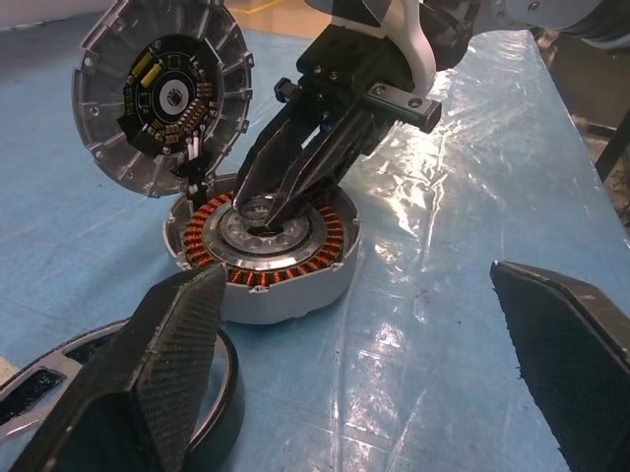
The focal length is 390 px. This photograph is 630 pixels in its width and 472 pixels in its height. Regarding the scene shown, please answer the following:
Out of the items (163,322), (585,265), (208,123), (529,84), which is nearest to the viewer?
(163,322)

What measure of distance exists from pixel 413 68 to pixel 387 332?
0.126 m

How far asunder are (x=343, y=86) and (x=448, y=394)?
14.4 centimetres

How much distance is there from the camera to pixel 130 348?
0.065 metres

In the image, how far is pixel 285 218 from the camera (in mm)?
187

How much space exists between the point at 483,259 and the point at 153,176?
0.589 feet

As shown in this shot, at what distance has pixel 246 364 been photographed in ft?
0.530

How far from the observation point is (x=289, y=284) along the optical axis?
16.0 centimetres

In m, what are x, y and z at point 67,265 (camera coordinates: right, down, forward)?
(-0.129, 0.013, 0.200)

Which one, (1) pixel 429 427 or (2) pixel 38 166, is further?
(2) pixel 38 166

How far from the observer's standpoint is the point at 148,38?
15.3 cm

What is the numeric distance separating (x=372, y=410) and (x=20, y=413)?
0.122 metres

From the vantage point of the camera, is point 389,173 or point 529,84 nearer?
point 389,173

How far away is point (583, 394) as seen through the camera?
68 mm

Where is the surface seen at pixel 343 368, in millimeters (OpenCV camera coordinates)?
(11, 54, 162)

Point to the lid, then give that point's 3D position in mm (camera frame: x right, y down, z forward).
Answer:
(161,92), at (-68, -65, 171)

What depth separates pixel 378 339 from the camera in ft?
0.572

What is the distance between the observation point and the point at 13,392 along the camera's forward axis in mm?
132
